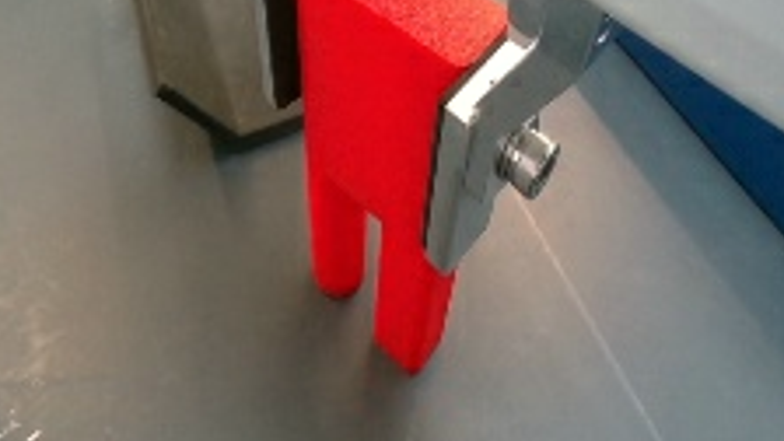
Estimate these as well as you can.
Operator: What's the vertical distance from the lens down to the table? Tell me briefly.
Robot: The camera is at 6.8 in.
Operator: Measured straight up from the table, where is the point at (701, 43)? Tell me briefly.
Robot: It's 5.2 in up.
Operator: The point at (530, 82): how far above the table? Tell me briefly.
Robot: It's 4.1 in up.
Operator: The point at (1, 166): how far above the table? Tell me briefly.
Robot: It's 0.0 in up.
